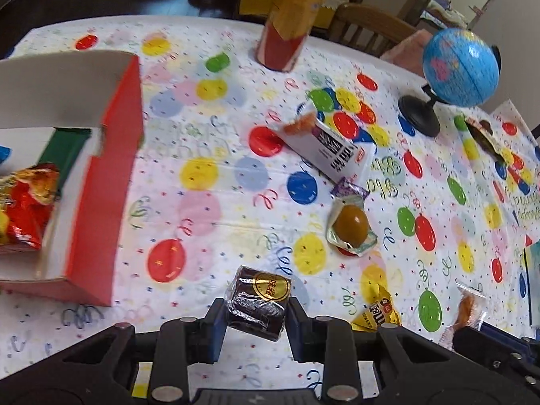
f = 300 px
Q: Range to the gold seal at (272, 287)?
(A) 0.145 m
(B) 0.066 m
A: (A)
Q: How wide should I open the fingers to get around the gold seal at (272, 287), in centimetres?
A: 1.3 cm
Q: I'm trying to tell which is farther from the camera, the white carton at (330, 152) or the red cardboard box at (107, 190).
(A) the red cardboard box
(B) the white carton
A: (B)
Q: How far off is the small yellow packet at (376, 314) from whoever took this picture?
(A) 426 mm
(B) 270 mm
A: (B)
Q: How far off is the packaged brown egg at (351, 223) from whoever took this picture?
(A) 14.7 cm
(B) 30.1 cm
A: (B)
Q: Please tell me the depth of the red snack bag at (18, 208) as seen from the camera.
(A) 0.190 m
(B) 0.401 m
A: (A)
